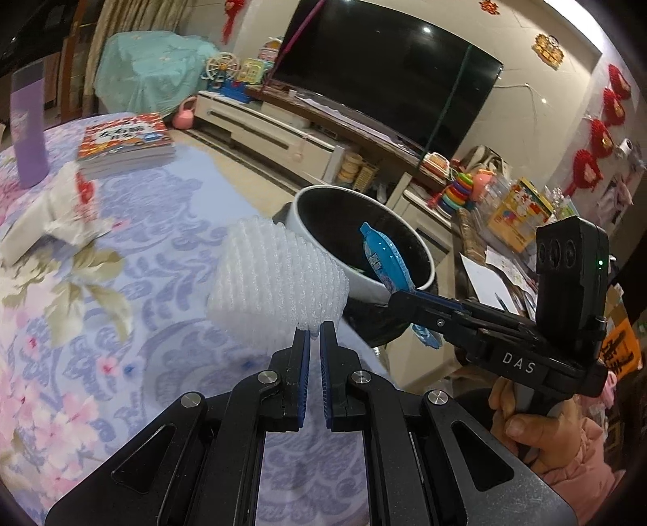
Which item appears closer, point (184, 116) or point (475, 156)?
point (475, 156)

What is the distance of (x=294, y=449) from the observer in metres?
0.142

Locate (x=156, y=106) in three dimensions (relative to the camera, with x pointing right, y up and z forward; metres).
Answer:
(-1.054, 1.091, 1.194)

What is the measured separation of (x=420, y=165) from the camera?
1044mm

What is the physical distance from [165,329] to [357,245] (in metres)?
0.327

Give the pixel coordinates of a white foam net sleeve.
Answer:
(275, 279)

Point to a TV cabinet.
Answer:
(283, 126)

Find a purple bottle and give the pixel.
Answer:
[28, 126]

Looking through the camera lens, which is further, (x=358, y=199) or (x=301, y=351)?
(x=358, y=199)

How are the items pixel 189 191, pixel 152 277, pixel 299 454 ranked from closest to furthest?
pixel 299 454 < pixel 152 277 < pixel 189 191

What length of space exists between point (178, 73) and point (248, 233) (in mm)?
1901

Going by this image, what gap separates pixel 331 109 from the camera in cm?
119.5

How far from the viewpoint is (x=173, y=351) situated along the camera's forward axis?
15.9cm

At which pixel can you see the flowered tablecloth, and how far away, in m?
[141,243], 0.204 m

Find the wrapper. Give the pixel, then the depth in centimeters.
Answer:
[381, 257], 15.9 centimeters

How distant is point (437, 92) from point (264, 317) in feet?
4.387

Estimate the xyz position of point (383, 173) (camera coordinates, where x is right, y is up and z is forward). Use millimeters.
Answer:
(418, 538, 1342)

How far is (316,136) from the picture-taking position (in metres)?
1.217

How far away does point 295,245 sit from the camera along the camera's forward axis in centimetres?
12.3

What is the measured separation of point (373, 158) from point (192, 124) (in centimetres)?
135.7

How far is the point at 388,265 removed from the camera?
0.523 feet

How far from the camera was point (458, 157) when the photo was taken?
1.112 metres
